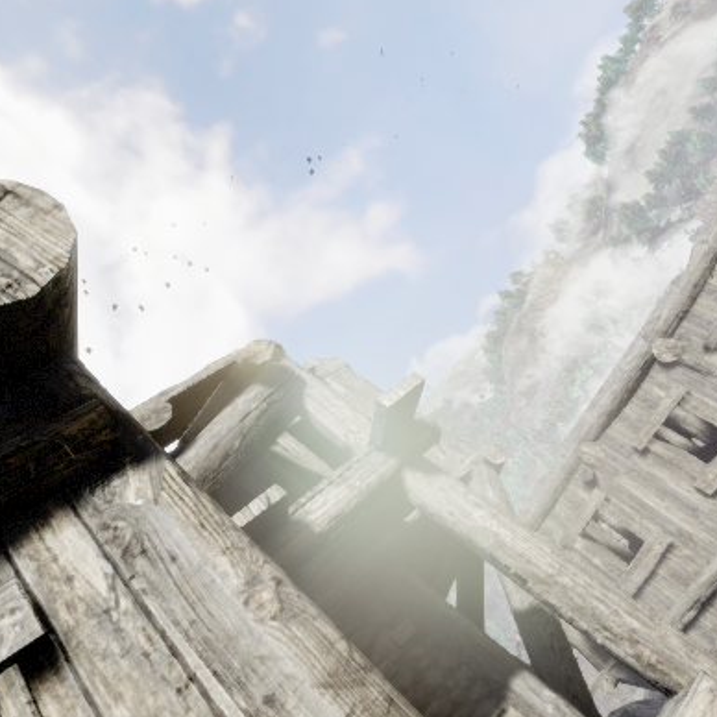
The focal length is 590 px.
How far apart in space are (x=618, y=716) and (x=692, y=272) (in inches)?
468

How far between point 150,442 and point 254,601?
779 mm

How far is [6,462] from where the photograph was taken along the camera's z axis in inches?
73.7

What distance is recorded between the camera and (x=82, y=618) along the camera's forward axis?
1.63 metres

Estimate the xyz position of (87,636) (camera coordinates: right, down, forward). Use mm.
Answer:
(-781, 802, 1592)

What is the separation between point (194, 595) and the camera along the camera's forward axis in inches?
64.6

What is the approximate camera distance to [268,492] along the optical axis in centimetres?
432

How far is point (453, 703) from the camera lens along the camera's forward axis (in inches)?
232

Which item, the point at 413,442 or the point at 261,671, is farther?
the point at 413,442

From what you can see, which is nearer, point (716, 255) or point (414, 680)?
point (414, 680)

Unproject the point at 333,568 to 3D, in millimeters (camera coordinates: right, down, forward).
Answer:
(-264, 1942, 5413)

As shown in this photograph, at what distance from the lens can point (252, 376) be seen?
5.73 m

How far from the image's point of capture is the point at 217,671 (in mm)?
1540

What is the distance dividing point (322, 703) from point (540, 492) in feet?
37.9

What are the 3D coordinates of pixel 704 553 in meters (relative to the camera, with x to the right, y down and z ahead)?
(5.73, 3.32, 10.78)

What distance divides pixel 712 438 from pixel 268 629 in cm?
1787

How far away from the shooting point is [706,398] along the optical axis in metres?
10.8

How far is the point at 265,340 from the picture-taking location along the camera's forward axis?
217 inches

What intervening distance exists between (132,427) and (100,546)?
50 cm

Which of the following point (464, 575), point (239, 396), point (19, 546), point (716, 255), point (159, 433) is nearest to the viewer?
point (19, 546)

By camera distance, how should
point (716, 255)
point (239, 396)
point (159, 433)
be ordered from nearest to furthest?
point (159, 433) → point (239, 396) → point (716, 255)

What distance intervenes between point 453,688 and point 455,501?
2.35 meters
